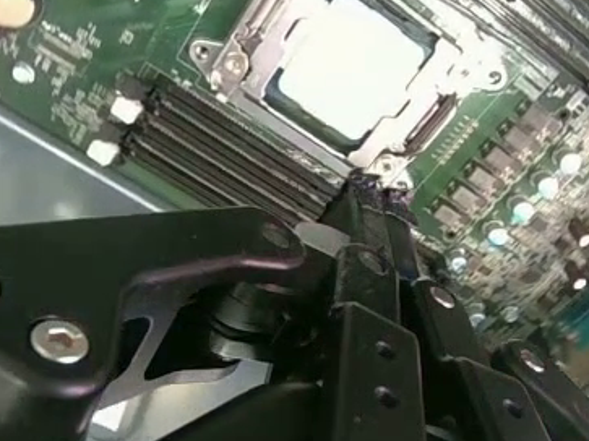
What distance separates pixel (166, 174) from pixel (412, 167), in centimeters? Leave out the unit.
10.0
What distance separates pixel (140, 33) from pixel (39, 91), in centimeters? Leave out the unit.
4.8
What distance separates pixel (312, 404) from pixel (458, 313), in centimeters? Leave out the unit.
4.6
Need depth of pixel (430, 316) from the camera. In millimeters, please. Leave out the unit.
113
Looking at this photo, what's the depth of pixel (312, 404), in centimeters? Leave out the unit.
8.4
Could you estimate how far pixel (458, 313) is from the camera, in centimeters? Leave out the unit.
12.0
